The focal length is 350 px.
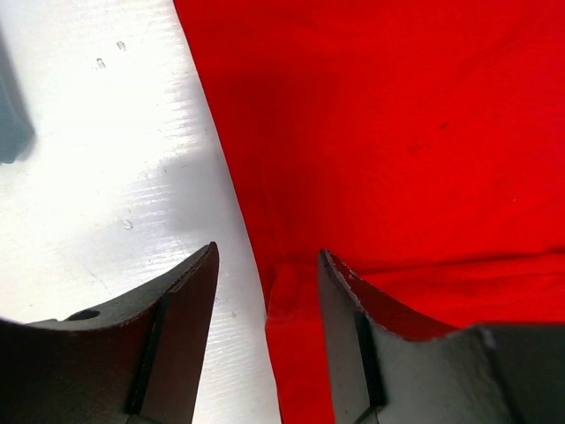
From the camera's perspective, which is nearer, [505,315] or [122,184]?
[122,184]

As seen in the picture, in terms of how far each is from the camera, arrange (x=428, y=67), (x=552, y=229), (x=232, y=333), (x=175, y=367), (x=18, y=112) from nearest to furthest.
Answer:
(x=175, y=367), (x=18, y=112), (x=428, y=67), (x=232, y=333), (x=552, y=229)

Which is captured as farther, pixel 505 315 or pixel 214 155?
pixel 505 315

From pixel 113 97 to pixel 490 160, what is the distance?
0.221 meters

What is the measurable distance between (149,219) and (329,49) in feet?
0.434

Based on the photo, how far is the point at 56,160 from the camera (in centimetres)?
17.1

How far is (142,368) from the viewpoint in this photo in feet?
0.237

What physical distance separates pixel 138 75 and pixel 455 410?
7.17 inches

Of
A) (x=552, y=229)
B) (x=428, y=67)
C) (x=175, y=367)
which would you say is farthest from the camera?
(x=552, y=229)

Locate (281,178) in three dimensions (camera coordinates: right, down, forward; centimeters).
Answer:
(0.0, -2.0, 19.5)

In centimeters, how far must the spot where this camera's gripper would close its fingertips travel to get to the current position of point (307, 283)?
6.6

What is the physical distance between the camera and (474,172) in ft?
0.709

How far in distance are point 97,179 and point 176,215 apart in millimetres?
43

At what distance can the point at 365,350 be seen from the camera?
6.7 cm

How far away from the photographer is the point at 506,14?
0.191 meters

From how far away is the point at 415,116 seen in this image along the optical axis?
20.0cm

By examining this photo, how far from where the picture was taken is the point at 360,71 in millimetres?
187

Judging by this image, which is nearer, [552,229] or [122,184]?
[122,184]

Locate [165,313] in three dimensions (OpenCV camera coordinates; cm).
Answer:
(-2.9, 2.4, 8.5)

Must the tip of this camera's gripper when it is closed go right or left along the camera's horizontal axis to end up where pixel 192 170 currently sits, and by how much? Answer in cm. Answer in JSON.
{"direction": "left", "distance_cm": 4.2}

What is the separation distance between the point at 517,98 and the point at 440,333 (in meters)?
0.202

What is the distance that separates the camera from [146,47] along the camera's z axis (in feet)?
0.546

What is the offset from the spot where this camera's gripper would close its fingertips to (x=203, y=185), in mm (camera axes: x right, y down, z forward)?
(-37, -33, 39)

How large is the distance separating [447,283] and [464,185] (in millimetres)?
65

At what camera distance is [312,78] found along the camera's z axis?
0.602 feet

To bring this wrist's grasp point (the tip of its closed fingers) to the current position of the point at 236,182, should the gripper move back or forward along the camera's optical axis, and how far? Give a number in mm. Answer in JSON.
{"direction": "forward", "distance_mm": 41}

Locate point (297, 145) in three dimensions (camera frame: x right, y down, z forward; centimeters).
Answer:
(0.9, -3.8, 19.2)
